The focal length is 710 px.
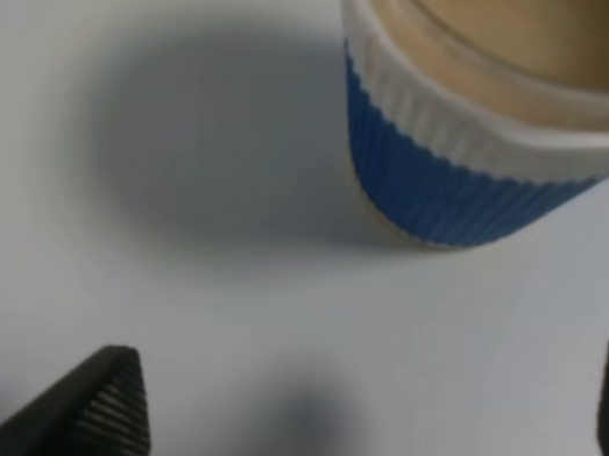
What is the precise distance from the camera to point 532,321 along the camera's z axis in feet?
0.529

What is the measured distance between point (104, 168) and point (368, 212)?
2.56 inches

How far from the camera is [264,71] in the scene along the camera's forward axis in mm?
188

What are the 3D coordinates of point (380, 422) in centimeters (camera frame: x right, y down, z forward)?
(1.6, 4.2, 15.1)

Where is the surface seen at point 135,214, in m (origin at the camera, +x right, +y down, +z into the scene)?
(-0.040, -0.003, 0.169)

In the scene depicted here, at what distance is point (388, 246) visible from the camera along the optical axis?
168 millimetres

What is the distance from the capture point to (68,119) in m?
0.179

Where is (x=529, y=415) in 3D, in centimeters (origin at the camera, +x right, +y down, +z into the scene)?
(4.8, 4.1, 15.2)

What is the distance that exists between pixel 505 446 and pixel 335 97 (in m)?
0.095

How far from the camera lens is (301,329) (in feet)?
0.522

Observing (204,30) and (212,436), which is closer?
(212,436)

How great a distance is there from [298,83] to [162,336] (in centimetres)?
7.5

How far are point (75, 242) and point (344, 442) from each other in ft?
0.249

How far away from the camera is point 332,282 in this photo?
164 millimetres

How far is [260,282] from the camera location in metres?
0.163

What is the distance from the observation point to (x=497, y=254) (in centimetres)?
16.7

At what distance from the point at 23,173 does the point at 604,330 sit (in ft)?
0.462

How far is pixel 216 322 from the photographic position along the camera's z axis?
0.522ft

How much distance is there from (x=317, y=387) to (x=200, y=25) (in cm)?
10.3
